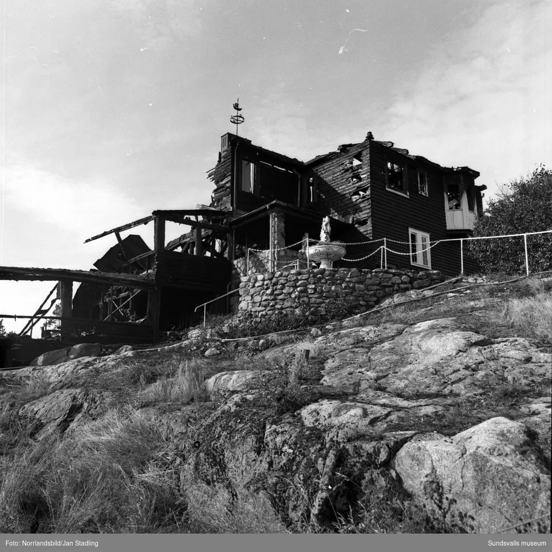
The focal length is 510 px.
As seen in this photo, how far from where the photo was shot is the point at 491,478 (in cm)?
431

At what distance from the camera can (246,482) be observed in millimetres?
5793

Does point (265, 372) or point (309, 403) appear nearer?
point (309, 403)

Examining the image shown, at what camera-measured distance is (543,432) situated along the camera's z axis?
15.4 feet

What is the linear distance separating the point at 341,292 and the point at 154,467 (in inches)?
405

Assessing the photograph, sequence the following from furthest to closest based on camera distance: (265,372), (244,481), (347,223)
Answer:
(347,223)
(265,372)
(244,481)

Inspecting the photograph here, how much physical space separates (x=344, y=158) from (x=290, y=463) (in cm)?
2064

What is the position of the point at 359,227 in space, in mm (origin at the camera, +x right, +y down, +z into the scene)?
(3733, -2180, 22922)

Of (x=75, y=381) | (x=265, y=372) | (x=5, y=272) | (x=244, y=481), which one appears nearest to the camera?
(x=244, y=481)

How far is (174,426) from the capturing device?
24.5 ft

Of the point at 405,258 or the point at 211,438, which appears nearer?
the point at 211,438

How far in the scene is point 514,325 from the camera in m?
8.58

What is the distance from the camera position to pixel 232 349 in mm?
13375

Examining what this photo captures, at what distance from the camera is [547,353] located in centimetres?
690

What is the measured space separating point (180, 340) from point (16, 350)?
5.36 metres

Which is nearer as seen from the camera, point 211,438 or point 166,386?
point 211,438

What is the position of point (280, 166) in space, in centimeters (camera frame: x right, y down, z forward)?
(24, -553, 2598)

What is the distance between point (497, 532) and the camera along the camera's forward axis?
4090 millimetres

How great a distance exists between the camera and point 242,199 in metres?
24.0

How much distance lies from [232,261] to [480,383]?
16.7 meters

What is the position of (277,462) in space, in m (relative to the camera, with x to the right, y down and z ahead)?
(0.01, 2.08, 5.72)

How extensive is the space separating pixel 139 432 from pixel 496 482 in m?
5.15

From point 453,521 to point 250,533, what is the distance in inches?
77.6
